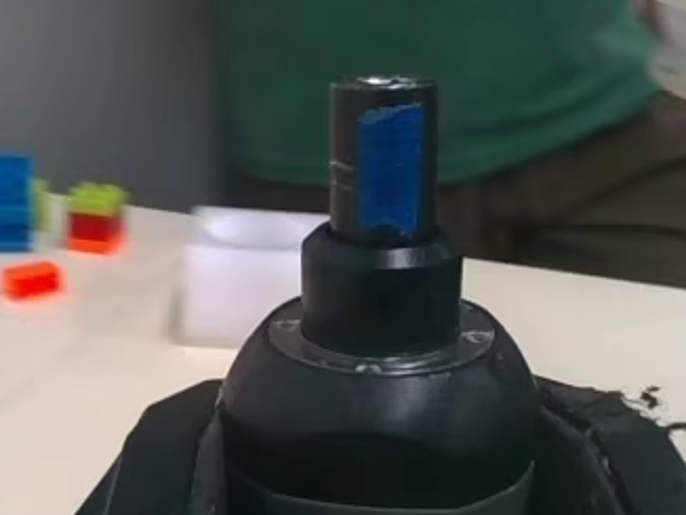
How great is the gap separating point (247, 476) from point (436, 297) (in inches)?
0.98

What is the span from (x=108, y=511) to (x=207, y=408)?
0.060ft

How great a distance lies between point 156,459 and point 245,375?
0.043 ft

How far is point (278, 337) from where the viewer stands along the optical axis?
0.083 metres

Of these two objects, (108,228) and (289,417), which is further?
(108,228)

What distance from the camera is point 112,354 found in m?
0.426

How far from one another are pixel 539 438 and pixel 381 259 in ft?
0.081

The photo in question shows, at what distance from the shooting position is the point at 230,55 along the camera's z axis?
2.501 ft

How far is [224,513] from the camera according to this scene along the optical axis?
79 millimetres

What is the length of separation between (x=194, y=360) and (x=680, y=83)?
0.963 ft

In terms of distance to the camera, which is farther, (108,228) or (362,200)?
(108,228)

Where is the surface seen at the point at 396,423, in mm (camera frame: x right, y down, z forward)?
(5, 15, 72)

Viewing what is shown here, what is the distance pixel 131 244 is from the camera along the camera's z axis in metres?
0.591

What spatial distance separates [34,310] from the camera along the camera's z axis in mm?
471

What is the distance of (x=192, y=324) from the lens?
0.442 m

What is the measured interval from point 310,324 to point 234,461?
0.050ft

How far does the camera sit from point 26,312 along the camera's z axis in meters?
0.466

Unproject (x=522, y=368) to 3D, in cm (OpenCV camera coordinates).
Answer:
(1.8, 1.1, 8.3)

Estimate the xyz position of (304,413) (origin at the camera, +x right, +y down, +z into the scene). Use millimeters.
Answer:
(-4, 14, 75)

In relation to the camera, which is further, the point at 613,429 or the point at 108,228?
the point at 108,228

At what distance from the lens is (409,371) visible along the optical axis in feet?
0.248
